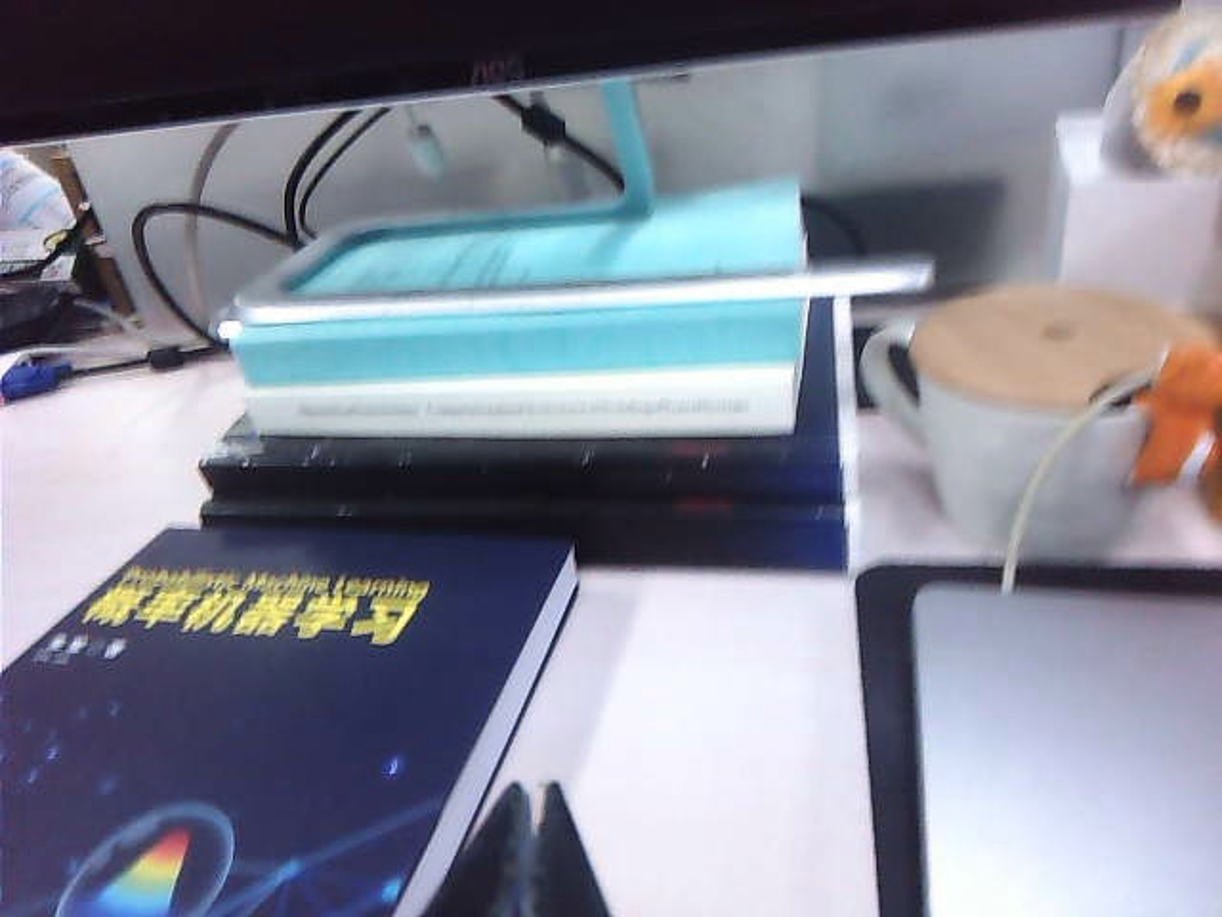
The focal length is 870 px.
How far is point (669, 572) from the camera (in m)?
0.361
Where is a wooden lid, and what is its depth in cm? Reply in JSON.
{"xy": [1020, 344], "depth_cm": 32.6}
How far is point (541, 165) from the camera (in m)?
0.513
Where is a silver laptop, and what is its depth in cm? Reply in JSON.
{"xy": [1072, 705], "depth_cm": 24.7}
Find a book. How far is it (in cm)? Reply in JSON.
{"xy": [711, 400], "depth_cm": 35.6}
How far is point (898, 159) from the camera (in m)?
0.530
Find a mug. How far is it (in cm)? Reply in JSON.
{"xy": [986, 447], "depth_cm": 31.6}
